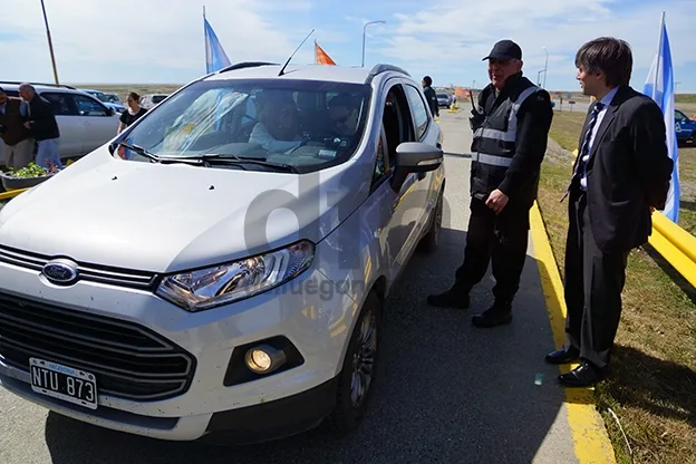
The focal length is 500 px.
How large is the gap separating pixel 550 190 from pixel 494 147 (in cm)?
581

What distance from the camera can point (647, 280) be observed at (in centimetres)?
474

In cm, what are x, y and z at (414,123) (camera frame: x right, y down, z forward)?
(55, -90, 410)

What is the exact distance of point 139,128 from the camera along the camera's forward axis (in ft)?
10.8

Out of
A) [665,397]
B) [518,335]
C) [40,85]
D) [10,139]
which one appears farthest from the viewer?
[40,85]

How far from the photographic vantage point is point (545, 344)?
3.58 meters

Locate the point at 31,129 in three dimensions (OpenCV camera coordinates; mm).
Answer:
(-4885, -1577, 7668)

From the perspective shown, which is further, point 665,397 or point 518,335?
point 518,335

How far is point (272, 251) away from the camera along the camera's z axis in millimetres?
2045

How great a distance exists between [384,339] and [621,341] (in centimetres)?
172

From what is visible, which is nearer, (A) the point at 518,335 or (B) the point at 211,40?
(A) the point at 518,335

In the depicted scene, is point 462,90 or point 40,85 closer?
point 462,90

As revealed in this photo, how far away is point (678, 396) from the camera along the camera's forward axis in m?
2.98

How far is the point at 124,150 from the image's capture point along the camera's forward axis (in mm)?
3039

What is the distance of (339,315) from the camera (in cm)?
220

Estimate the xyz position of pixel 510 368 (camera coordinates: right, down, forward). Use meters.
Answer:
(1.06, 0.89, 3.25)

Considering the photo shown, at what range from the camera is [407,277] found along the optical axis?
4664 mm

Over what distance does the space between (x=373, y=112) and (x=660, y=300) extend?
3.12 metres

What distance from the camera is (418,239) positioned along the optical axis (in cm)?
423

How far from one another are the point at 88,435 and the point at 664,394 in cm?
326

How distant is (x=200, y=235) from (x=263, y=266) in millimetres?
287

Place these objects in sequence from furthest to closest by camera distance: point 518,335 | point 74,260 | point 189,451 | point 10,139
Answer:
1. point 10,139
2. point 518,335
3. point 189,451
4. point 74,260

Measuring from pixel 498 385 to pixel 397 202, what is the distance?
51.0 inches
